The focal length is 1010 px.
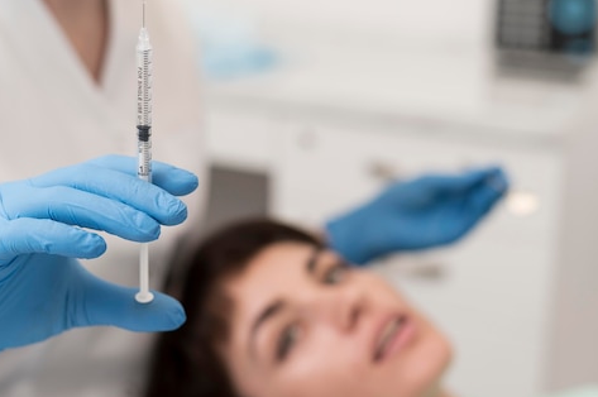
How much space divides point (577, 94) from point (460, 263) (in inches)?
12.7

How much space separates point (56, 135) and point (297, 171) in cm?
74

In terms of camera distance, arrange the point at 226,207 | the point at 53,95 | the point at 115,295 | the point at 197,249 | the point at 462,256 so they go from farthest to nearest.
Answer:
the point at 226,207
the point at 462,256
the point at 197,249
the point at 53,95
the point at 115,295

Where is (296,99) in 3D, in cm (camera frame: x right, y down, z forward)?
(0, -16, 162)

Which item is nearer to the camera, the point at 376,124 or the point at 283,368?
the point at 283,368

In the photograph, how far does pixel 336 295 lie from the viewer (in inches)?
43.2

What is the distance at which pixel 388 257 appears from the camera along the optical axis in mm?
1310

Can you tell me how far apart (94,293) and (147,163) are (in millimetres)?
168

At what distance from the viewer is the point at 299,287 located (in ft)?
3.64

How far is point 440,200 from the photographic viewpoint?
1.26 meters

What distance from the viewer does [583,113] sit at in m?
1.50

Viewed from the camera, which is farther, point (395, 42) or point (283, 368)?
point (395, 42)

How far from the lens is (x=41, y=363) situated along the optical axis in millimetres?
990

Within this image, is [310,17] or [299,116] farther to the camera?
[310,17]

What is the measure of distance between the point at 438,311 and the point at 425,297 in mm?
30

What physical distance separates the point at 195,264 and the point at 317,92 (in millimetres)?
523

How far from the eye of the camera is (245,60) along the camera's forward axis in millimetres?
1827

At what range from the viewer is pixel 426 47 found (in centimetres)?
195

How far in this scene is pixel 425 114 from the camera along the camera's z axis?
1.52m

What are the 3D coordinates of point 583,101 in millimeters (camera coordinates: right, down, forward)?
(433, -147, 1539)

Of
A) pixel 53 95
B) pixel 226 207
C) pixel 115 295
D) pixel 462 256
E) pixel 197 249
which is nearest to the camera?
pixel 115 295

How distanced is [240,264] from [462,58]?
853mm

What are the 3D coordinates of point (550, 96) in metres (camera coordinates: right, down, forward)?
(0.39, -0.16, 1.58)
